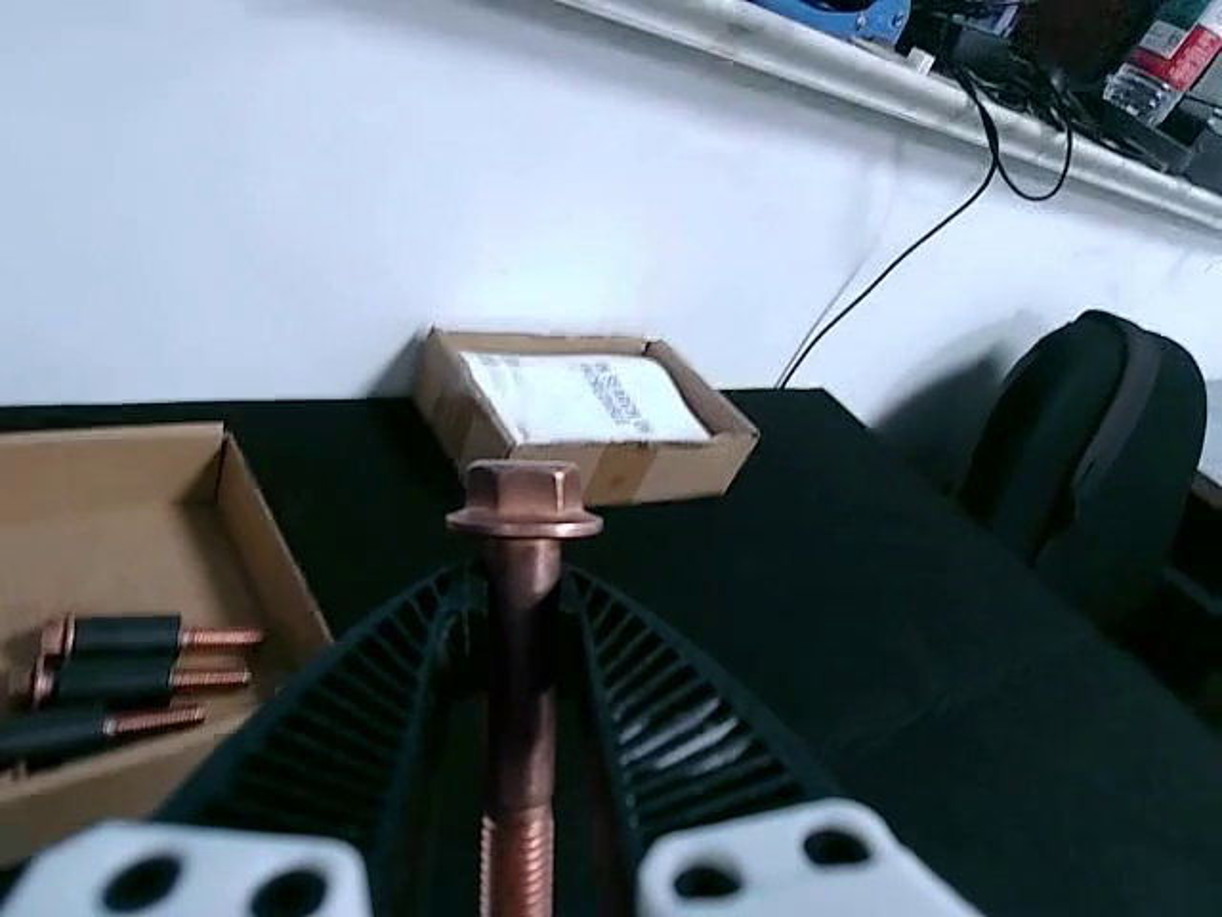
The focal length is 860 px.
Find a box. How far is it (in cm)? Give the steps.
Position in the image: (621, 472)
Edges: (423, 413), (753, 426)
Span in pixels = √((753 − 423)² + (426 − 413)²) = 330 px
True span ≈ 20.0 cm
Depth = focal length × true span ÷ span in pixels = 860 × 20.0 ÷ 330 = 52.1 cm
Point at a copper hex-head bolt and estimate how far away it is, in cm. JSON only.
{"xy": [524, 507], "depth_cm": 12.1}
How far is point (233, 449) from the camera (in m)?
0.350
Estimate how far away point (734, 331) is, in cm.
64.3
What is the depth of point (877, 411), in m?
0.866
